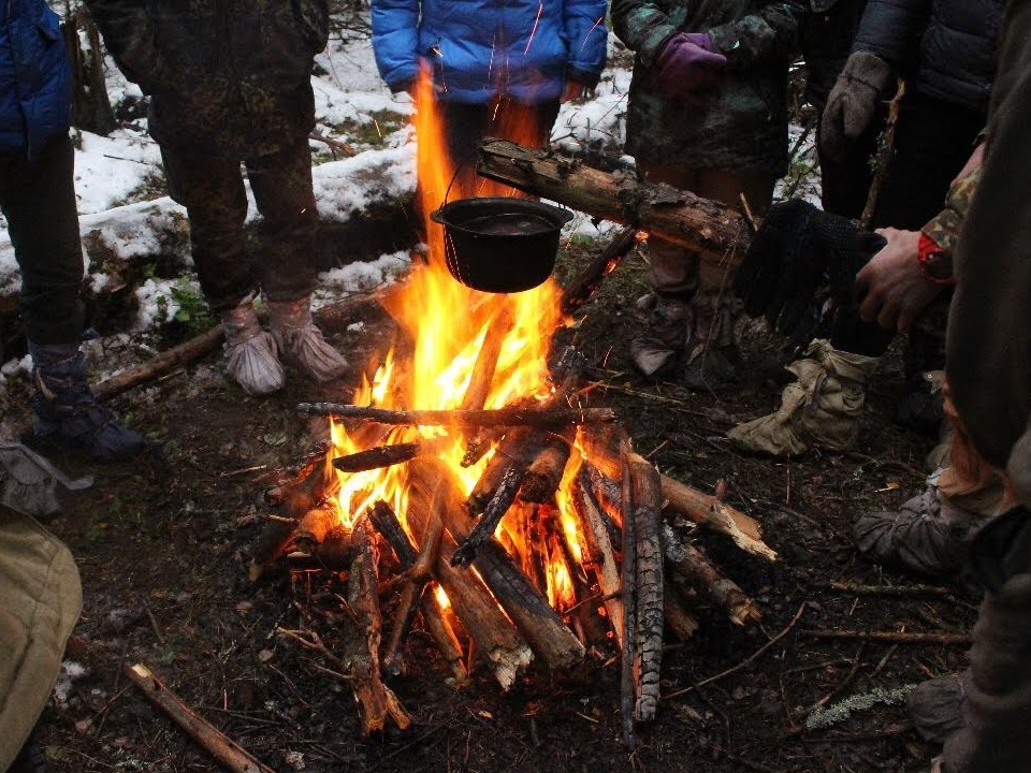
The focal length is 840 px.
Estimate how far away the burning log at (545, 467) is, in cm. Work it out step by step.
Opposite edges: (558, 439), (533, 503)
Real size ≈ 27.8 cm
Size in the image = sqrt((558 - 533)^2 + (503 - 439)^2) = 69 px
Depth = focal length * real size / size in the image = 840 * 27.8 / 69 = 338.4 cm
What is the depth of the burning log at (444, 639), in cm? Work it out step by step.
Opposite edges: (424, 595), (465, 684)
Real size ≈ 37.2 cm
Size in the image = sqrt((465 - 424)^2 + (684 - 595)^2) = 98 px
Depth = focal length * real size / size in the image = 840 * 37.2 / 98 = 318.9 cm
